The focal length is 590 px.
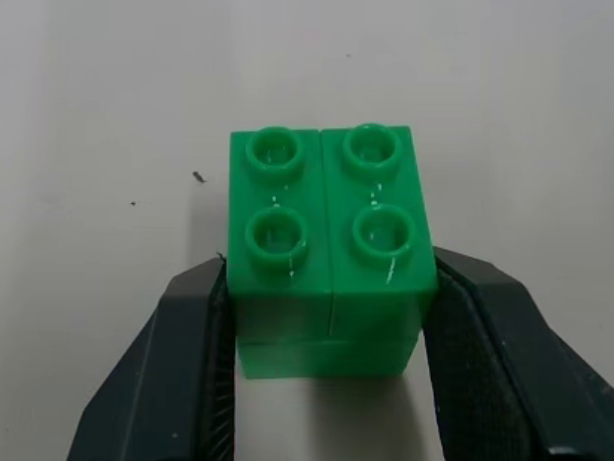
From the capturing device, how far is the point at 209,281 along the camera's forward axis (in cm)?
8.3

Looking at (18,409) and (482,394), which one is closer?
(482,394)

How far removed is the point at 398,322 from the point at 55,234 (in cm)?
8.1

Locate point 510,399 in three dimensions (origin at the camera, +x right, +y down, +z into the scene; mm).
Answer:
(21, 18, 63)

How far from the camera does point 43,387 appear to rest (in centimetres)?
11.0

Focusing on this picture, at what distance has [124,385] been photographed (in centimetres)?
6.6

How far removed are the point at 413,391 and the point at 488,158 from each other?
0.200ft

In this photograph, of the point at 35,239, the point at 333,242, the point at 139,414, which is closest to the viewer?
the point at 139,414

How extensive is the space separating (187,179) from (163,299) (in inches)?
2.57

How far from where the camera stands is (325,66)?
16.4 cm

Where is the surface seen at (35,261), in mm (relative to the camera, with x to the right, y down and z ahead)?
(-60, 7, 127)

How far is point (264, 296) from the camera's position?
86 millimetres

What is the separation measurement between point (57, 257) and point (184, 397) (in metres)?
0.077

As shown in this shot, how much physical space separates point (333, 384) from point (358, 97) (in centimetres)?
8.1

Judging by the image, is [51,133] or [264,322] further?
[51,133]

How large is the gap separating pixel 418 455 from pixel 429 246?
0.038m

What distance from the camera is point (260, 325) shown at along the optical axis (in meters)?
0.095

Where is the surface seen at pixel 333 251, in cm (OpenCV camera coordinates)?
(0.4, 0.3, 8.9)

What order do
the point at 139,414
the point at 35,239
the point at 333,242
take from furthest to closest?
the point at 35,239 > the point at 333,242 > the point at 139,414

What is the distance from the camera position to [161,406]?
2.46 inches

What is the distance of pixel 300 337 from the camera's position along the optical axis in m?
0.099

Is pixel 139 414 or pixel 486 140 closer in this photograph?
pixel 139 414

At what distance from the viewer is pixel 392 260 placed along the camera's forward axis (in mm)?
85
